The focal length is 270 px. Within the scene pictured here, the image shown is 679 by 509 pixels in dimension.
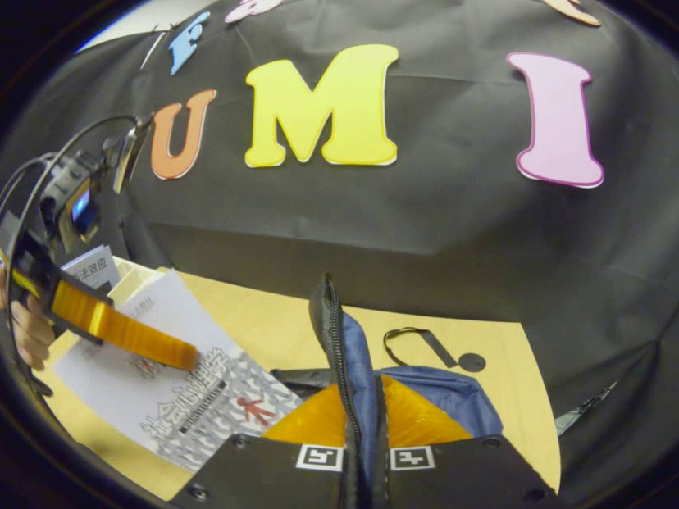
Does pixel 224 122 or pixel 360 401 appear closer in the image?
pixel 360 401

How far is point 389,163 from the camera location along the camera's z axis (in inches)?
17.16

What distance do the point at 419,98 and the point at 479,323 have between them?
542mm

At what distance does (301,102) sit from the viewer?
1.480ft

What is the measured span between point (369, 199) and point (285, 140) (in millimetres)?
235

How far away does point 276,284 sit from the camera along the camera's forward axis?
0.64 meters

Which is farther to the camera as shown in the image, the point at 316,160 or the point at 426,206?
the point at 316,160

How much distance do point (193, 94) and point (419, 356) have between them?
96.2 centimetres

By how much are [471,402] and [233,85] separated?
0.88 metres

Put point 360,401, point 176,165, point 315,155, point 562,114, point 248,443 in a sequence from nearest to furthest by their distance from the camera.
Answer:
1. point 248,443
2. point 360,401
3. point 562,114
4. point 315,155
5. point 176,165

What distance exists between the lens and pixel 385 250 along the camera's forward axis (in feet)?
1.61

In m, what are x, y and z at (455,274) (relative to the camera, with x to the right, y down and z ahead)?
(0.223, 0.043, 0.469)

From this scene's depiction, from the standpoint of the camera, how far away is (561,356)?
1.370 feet

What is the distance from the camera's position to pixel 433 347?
0.46m

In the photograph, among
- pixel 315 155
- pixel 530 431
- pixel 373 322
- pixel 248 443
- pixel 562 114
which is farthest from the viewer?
pixel 373 322

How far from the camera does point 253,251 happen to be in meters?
0.62

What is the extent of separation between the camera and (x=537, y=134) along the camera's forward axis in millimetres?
292

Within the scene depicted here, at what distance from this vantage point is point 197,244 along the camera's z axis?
2.261 ft

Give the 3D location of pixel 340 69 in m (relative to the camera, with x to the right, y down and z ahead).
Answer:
(-0.013, -0.417, 0.394)

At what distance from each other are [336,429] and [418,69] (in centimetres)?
54.9

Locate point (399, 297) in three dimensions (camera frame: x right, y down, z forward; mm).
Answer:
(128, 104, 542)

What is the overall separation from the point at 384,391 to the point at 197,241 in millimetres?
728

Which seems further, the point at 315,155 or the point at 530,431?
the point at 315,155
